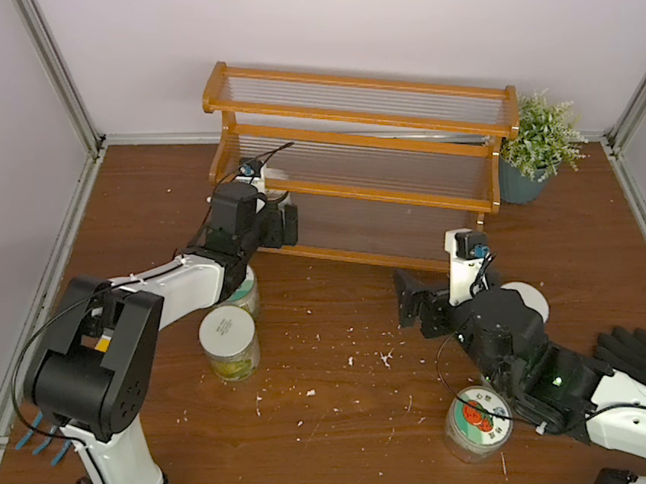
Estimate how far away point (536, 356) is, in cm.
58.9
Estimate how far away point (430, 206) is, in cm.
92.0
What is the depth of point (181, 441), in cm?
83.6
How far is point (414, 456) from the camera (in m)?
0.820
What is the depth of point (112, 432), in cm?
48.8
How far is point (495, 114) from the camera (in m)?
0.932
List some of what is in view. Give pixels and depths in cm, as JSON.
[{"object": "small potted green plant", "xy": [548, 142], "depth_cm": 98.1}]
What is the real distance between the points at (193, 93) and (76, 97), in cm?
42.6
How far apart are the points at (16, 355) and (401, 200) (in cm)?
72.9
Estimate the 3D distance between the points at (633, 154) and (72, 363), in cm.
119.6
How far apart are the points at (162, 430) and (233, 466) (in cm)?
12.4
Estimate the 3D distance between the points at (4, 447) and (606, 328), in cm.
98.4
